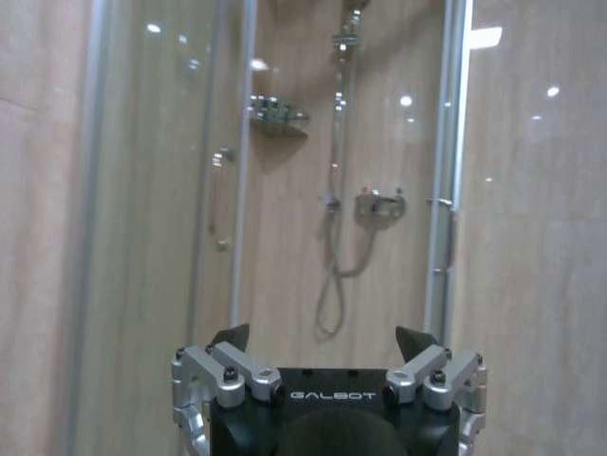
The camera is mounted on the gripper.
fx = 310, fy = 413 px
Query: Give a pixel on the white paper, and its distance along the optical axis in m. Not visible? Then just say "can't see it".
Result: can't see it
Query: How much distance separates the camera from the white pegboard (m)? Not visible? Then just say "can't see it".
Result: can't see it
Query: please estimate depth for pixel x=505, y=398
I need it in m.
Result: 1.06 m
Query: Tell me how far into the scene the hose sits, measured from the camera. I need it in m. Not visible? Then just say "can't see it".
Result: 1.32 m
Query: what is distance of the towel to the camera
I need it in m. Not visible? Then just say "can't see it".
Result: can't see it
